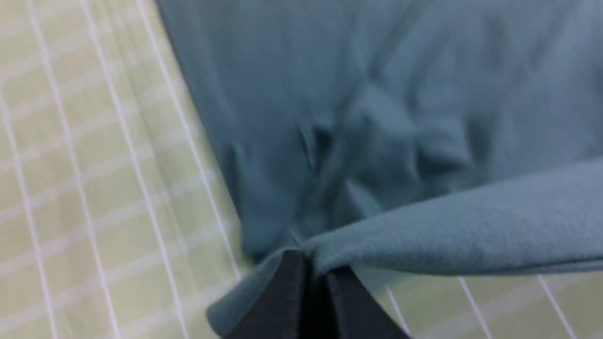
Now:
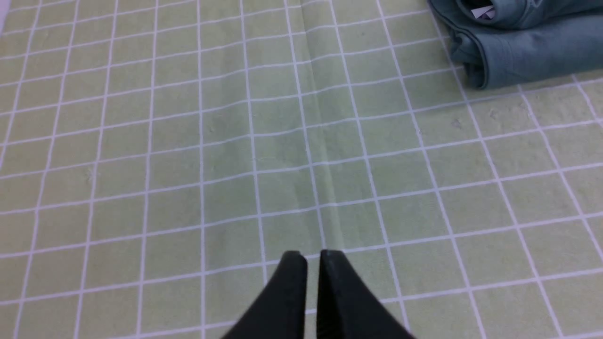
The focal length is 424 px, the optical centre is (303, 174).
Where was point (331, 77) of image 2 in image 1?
[197, 216]
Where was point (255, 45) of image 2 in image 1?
[95, 183]
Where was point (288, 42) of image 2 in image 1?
[135, 170]
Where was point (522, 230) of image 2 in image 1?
out of view
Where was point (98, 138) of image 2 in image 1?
out of view
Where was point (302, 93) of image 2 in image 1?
[166, 247]
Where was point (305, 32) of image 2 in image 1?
[154, 150]
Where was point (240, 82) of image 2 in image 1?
[87, 245]
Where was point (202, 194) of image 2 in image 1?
out of view
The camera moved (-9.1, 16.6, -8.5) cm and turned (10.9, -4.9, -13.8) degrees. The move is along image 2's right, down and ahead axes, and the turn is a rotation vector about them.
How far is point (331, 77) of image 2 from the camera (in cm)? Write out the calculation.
Same point in image 1: (197, 216)
Lens distortion: small
With the camera's turn undone = (197, 216) rotated by (-10.9, 4.9, 13.8) degrees = (215, 275)
Parallax in y = 275 - 77 = 198 px
Pixels from centre = 275 - 174 = 101 px
Depth = (focal length × move down - pixels from centre × move ahead) / parallax = (424 × 16.6 - 101 × (-8.5)) / 198 = (7038.4 - (-858.5)) / 198 = 7896.9 / 198 = 39.9 cm
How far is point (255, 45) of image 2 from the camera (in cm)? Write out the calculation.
Same point in image 1: (95, 183)
Lens distortion: small
With the camera's turn undone = (95, 183) rotated by (-10.9, 4.9, 13.8) degrees = (130, 217)
Parallax in y = 217 - 45 = 172 px
Pixels from centre = 217 - 174 = 43 px
Depth = (focal length × move down - pixels from centre × move ahead) / parallax = (424 × 16.6 - 43 × (-8.5)) / 172 = (7038.4 - (-365.5)) / 172 = 7403.9 / 172 = 43.0 cm
